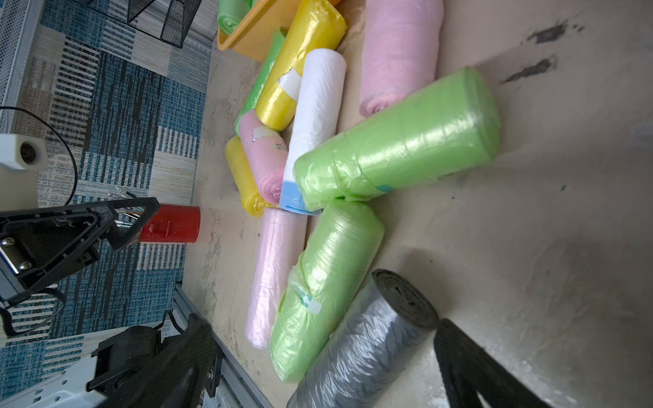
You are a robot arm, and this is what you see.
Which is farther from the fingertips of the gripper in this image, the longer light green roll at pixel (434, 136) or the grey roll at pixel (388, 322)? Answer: longer light green roll
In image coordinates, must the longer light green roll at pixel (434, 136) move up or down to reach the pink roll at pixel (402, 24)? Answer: up
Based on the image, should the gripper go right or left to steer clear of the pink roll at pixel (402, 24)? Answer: left
